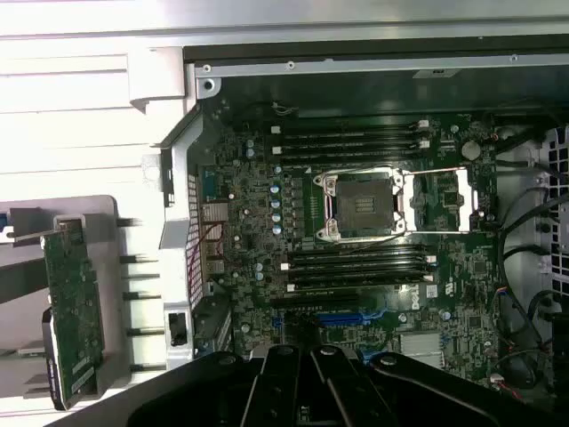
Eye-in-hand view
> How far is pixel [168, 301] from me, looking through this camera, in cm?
Estimated at 20.9 cm.
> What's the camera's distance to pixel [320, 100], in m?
Roughly 0.292 m.
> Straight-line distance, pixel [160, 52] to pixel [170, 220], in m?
That's roughly 0.100 m.
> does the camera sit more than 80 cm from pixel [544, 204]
No.
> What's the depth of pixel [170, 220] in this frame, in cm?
Roughly 22.2 cm.
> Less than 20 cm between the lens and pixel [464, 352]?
No.
